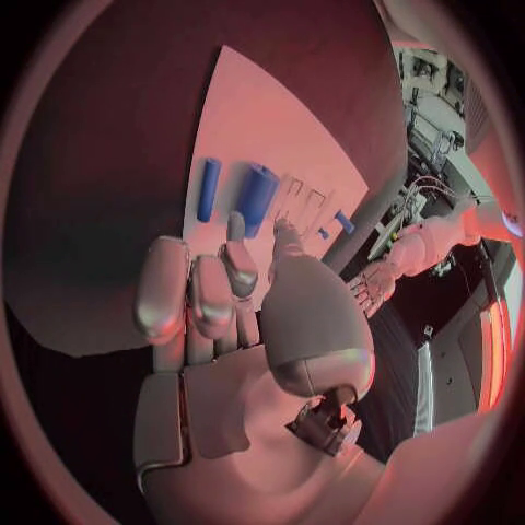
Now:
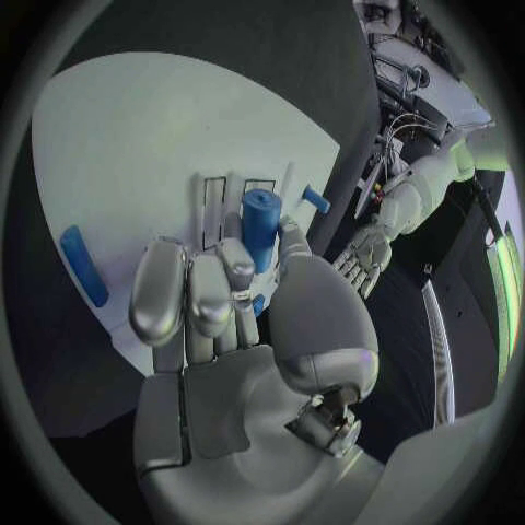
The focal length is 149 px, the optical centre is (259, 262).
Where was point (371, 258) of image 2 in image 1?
[377, 288]
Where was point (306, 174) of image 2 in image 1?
[341, 201]
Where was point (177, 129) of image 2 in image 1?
[285, 141]
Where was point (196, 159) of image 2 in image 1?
[287, 163]
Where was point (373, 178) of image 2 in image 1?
[392, 227]
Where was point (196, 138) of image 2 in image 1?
[291, 151]
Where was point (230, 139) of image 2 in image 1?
[306, 160]
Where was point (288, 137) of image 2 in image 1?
[336, 170]
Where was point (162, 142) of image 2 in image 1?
[276, 144]
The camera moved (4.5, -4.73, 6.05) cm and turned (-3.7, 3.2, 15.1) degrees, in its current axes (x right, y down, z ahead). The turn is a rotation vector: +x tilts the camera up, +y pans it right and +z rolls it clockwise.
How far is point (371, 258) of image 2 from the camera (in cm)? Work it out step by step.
In image 1: (377, 288)
Lens distortion: too large to triangulate
Estimated depth ~ 27.9 cm
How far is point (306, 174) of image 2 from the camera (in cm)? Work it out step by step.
In image 1: (341, 201)
Lens distortion: too large to triangulate
Estimated depth ~ 20.8 cm
